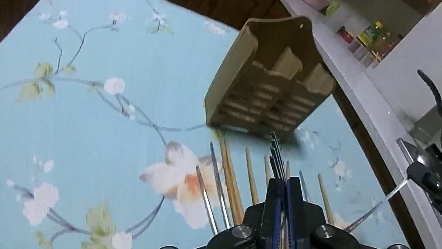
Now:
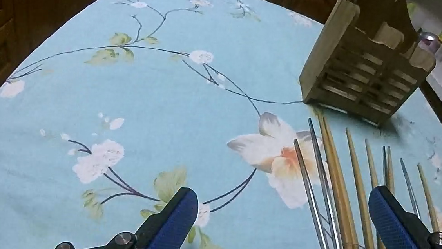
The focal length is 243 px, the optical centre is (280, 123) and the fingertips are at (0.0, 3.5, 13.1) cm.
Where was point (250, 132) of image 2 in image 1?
[157, 163]
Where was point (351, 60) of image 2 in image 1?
[248, 89]
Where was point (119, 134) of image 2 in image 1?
[52, 176]
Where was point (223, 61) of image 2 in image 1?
[135, 88]
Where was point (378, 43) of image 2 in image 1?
[275, 74]
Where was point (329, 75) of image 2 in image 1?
[229, 102]
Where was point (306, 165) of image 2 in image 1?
[206, 189]
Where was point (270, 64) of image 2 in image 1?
[178, 86]
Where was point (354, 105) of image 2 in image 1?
[254, 126]
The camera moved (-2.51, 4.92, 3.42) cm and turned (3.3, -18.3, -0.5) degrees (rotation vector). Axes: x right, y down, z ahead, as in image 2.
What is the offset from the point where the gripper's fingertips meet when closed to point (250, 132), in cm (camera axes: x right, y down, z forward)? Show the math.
Match in image 1: (157, 163)
Lens distortion: too large to triangulate
Estimated depth ≈ 23.6 cm
Right of the camera = (x − centre x) × depth ÷ focal length = (250 − 280) × 23.6 ÷ 243 = -2.9 cm
Down from the camera = (y − centre y) × depth ÷ focal length = (132 − 123) × 23.6 ÷ 243 = 0.9 cm
Offset = (right, down, depth) − fingertips = (-2.9, 0.9, 23.6) − (0.0, 3.5, 13.1) = (-2.9, -2.6, 10.5) cm
Would closing now pinch that exact spot? no
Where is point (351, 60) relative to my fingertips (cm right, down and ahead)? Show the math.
Match in image 1: (248, 89)
Lens distortion: too large to triangulate
Estimated depth ≈ 27.1 cm
Right of the camera ≈ 8.3 cm
Down from the camera ≈ -7.4 cm
Offset = (right, down, depth) − fingertips = (8.3, -7.4, 27.1) − (0.0, 3.5, 13.1) = (8.3, -10.9, 14.0) cm
Would closing now pinch that exact spot? no
